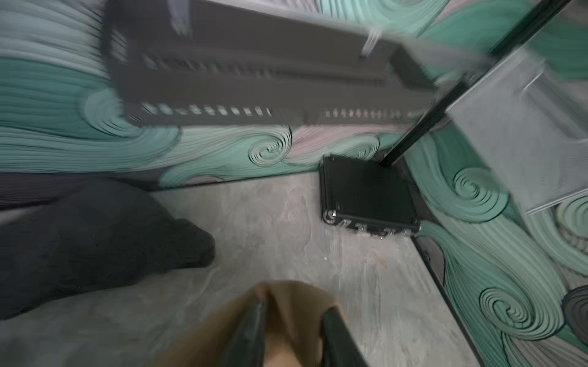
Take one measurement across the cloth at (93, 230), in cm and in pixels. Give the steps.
True size ≈ 19.8 cm
Edges: (82, 186), (109, 287)
Apparent size = √((109 - 82)² + (287 - 186)²) = 105 px
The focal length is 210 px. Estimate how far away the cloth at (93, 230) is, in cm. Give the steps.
Distance from the camera = focal length · true size / apparent size = 210 · 19.8 / 105 = 39.6 cm
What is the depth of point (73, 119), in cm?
33.1
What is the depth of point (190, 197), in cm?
51.4
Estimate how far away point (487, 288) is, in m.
0.56
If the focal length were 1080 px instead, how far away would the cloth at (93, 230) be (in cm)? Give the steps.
Distance from the camera = focal length · true size / apparent size = 1080 · 19.8 / 105 = 203.7 cm
